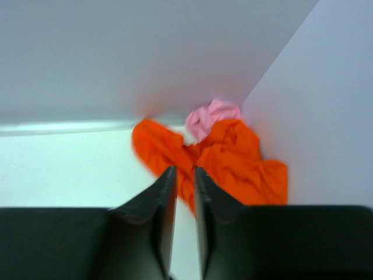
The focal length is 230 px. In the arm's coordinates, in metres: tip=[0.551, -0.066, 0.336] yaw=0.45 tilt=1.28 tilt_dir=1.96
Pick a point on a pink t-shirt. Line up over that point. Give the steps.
Pink t-shirt: pixel (211, 116)
Spot straight below the gripper: (154, 217)
Offset right in the picture ≈ 0.109 m
Offset up in the picture ≈ 0.210 m
Picture right, in the arm's axes = (cos(yaw), sin(yaw)) = (cos(0.45), sin(0.45)) = (0.900, 0.435)
Picture up, in the arm's axes = (-sin(yaw), cos(yaw)) = (-0.435, 0.900)
Move = offset right × picture right + offset up × picture up = 0.109 × (0.900, 0.435) + 0.210 × (-0.435, 0.900) = (0.007, 0.236) m
Goal = tip + move = (0.551, -0.066) + (0.007, 0.236) = (0.558, 0.170) m
Length of the move = √(0.007² + 0.236²) = 0.236 m
Lined up to begin with (within 0.02 m)? 0.236 ≥ 0.02, so no
